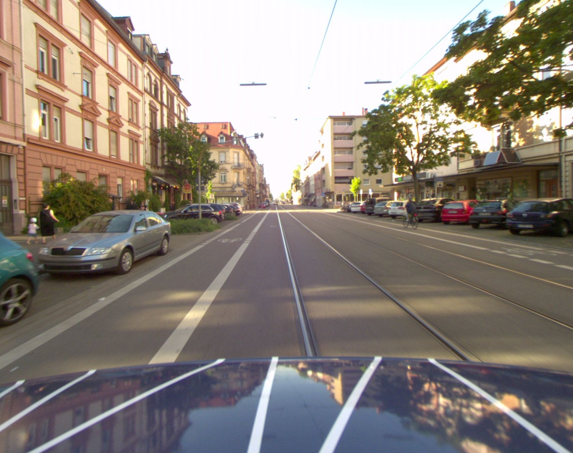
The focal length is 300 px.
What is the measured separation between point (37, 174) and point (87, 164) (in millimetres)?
4374

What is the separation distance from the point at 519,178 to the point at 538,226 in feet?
44.0

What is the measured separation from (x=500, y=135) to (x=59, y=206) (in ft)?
101

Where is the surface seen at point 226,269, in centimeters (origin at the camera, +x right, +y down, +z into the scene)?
(-157, 108, 787)

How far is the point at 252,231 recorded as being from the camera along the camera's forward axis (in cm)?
1754

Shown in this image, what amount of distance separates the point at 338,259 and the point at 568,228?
960 centimetres

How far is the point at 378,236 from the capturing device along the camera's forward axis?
14057 millimetres

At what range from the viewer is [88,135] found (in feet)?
63.6

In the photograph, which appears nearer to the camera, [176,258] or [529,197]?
[176,258]

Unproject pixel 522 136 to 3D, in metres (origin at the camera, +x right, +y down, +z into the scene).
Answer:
(16.65, -6.42, 21.86)

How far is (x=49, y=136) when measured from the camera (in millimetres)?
16070

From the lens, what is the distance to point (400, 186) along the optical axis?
140ft

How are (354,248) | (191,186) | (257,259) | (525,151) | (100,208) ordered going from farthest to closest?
(191,186)
(525,151)
(100,208)
(354,248)
(257,259)

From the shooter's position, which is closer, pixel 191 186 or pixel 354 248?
pixel 354 248

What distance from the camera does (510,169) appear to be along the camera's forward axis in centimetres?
2051

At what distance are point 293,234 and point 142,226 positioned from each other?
834 cm

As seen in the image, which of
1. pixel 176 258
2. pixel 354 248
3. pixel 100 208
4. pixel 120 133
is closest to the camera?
pixel 176 258

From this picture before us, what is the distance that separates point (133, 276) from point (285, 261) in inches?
154

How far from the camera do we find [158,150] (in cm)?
3127

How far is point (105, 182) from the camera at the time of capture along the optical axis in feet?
72.4

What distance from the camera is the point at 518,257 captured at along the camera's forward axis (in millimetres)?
9012

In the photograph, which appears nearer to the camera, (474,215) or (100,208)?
(474,215)

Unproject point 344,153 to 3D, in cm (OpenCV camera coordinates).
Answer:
(1122, -1435, 5932)
